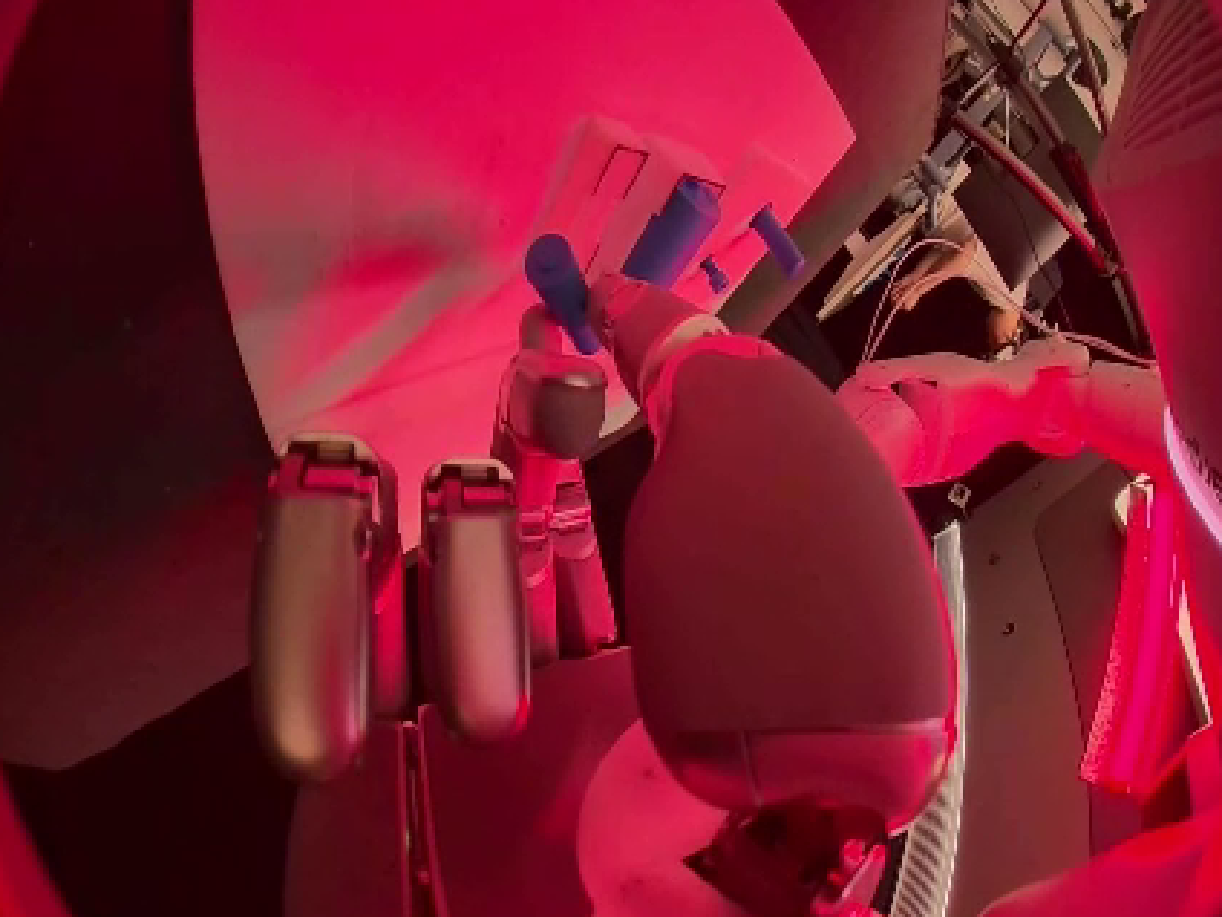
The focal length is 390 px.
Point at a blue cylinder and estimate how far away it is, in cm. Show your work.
Pixel: (684, 220)
Opposite edges: (653, 220), (695, 250)
Apparent size = √((695 − 653)² + (250 − 220)²) = 52 px
Actual size ≈ 2.0 cm
Depth = focal length × actual size / apparent size = 390 × 2.0 / 52 = 15.0 cm
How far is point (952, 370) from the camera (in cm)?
32.5
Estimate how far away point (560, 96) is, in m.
0.10
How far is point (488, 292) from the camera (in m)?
0.15
